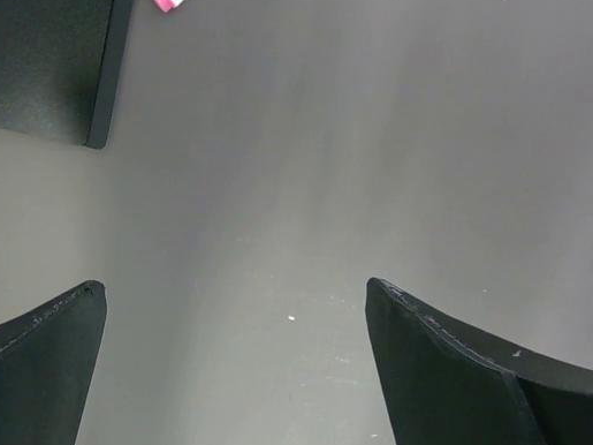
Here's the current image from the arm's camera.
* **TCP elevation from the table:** 132 mm
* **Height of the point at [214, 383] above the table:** 0 mm
